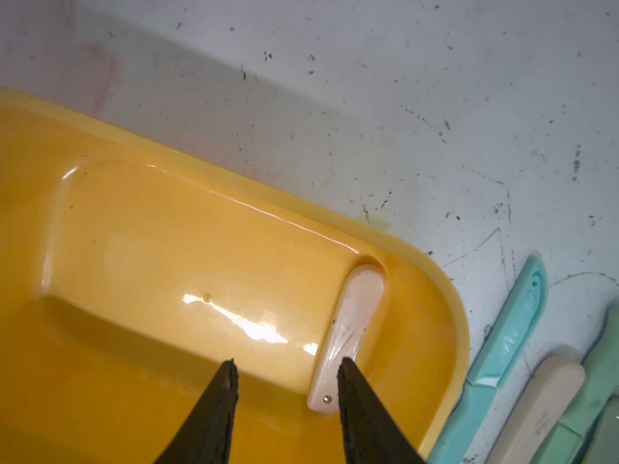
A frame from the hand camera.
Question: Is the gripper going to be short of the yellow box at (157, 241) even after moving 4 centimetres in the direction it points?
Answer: yes

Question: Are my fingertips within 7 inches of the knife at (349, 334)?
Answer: yes

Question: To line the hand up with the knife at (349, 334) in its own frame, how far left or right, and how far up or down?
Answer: To center the knife at (349, 334) on the tool axis, the gripper moves 1.6 inches to the right and 1.7 inches down.

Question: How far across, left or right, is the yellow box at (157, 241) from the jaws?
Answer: The lateral offset of the yellow box at (157, 241) from the gripper fingertips is 3.3 inches to the left.

